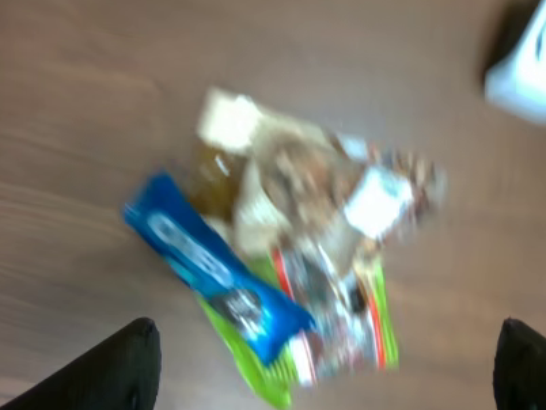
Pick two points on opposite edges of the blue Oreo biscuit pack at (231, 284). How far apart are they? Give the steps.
Real span ≈ 17.5 cm
Opposite edges: (140, 193), (287, 340)
Apparent span = √((287 − 140)² + (340 − 193)²) = 208 px
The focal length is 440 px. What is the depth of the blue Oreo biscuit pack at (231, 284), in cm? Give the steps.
Distance from the camera = focal length × real span ÷ apparent span = 440 × 17.5 ÷ 208 = 37.0 cm
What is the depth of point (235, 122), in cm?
41.2
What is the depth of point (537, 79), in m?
0.419
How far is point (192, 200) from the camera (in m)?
0.403
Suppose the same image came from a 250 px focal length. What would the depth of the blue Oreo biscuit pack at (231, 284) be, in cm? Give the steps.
Distance from the camera = focal length × real span ÷ apparent span = 250 × 17.5 ÷ 208 = 21.0 cm
